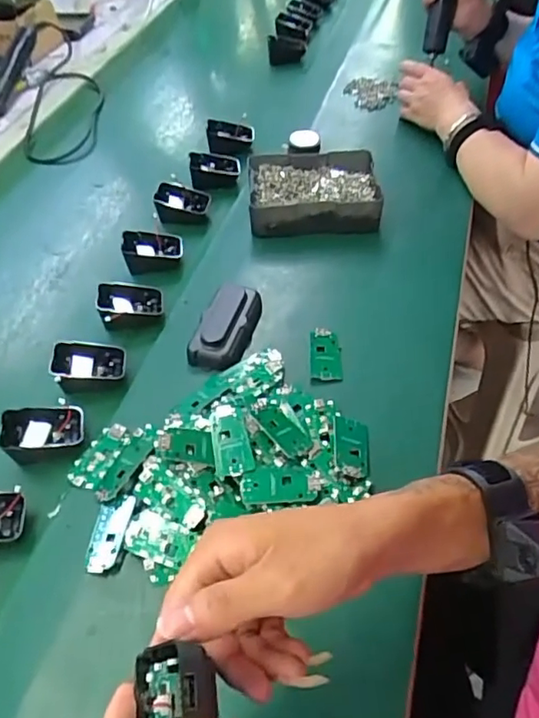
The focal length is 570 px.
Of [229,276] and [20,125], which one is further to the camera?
[20,125]

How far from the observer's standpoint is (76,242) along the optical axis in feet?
2.41

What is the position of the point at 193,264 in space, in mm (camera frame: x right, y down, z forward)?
(-90, -113, 675)

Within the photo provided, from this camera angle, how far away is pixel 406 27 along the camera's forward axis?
1.22 metres

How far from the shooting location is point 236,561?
28.4 cm

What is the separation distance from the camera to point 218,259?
680 mm

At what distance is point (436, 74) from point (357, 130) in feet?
0.44

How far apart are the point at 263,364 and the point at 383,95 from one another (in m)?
0.63

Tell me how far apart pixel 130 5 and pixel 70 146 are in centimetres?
78.1

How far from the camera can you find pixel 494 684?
60.5 cm

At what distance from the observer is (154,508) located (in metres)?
0.46

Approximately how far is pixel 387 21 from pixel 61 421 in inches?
42.89

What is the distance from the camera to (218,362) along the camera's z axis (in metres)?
0.56

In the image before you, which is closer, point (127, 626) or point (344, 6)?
point (127, 626)

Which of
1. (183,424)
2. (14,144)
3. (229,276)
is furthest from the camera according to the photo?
(14,144)

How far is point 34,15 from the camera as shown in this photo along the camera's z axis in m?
1.13

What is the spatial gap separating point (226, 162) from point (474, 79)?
415 mm

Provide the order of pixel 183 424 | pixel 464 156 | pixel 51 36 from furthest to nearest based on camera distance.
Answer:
pixel 51 36 > pixel 464 156 > pixel 183 424

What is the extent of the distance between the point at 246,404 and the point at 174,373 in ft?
0.41

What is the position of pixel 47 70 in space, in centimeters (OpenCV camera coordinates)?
(-42.8, -55.5, 109.1)

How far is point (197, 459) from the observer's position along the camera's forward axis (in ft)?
1.56

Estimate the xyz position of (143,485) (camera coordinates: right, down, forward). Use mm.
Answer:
(-104, 104, 467)

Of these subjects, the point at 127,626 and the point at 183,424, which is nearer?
the point at 127,626
